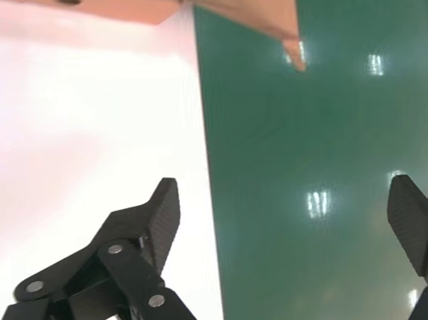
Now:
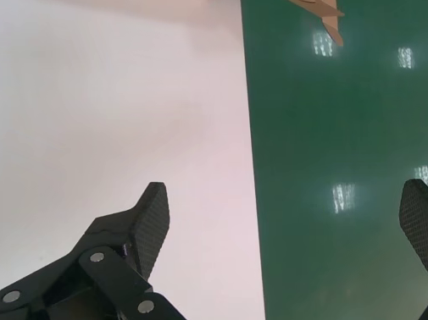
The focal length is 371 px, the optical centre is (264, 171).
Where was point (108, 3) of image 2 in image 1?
[43, 33]
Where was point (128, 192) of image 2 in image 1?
[68, 240]
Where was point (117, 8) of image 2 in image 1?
[53, 38]
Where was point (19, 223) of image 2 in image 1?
out of view
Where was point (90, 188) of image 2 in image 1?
[22, 240]
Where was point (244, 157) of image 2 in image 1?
[201, 192]
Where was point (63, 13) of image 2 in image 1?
out of view
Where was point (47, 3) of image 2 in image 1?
out of view
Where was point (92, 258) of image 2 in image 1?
on the gripper
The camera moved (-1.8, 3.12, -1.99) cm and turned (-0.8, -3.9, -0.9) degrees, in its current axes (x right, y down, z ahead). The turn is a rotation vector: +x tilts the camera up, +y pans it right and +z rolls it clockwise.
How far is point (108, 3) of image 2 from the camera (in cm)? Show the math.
Match in image 1: (43, 33)
Lens distortion: small
With the camera's turn undone = (43, 33) rotated by (0.8, 3.9, 0.9) degrees = (77, 29)
Shift in x = 77 - 108 = -31 px
Pixels from centre = 77 - 264 = -187 px
Depth = (focal length * move right - pixels from centre * move ahead) / shift = (371 * (-1.8) - (-187) * (-1.99)) / (-31) = (-667.8 - 372.13) / (-31) = -1039.93 / (-31) = 33.5 cm
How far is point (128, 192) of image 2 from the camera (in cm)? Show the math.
Match in image 1: (68, 240)
Lens distortion: small
With the camera's turn undone = (68, 240) rotated by (0.8, 3.9, 0.9) degrees = (99, 230)
Shift in y = 230 - 192 = 38 px
Pixels from centre = 230 - 171 = 59 px
Depth = (focal length * move down - pixels from centre * move ahead) / shift = (371 * 3.12 - 59 * (-1.99)) / 38 = (1157.52 - (-117.41)) / 38 = 1274.93 / 38 = 33.6 cm
